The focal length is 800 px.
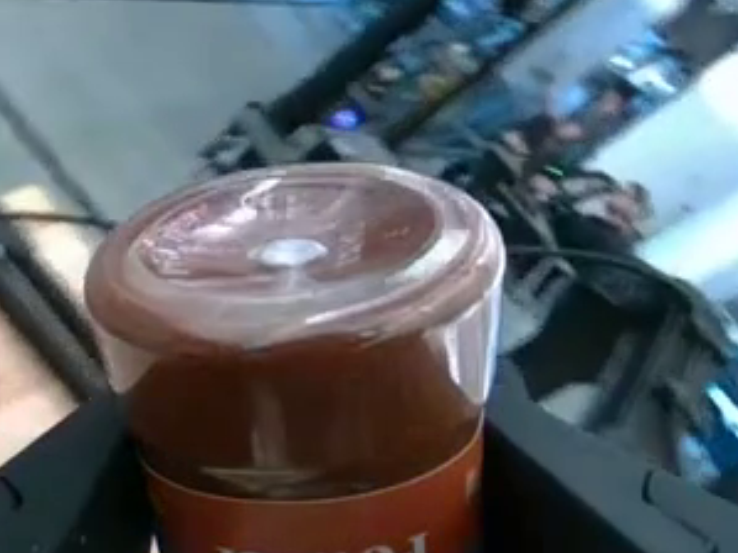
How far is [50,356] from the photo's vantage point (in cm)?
64.1

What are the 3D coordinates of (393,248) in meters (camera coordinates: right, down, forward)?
(0.002, -0.003, 0.083)

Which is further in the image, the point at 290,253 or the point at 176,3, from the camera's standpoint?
the point at 176,3

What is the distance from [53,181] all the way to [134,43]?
55.36 inches

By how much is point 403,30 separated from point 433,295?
39.39 inches

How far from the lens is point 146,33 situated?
12.219 feet

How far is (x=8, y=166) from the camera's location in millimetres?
2206

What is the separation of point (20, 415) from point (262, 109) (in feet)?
2.012

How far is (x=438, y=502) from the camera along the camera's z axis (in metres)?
0.083

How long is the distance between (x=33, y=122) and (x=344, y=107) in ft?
5.809

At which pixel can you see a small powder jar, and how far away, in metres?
(299, 411), 0.073 metres

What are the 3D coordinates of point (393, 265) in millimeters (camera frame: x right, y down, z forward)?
(2, -1, 81)

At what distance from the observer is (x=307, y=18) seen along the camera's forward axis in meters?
4.793

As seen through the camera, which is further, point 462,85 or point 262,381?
point 462,85

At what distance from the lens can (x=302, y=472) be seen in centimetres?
7.5

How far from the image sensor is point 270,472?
75mm

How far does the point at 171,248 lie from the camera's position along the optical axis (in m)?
0.085

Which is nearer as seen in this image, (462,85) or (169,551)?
(169,551)
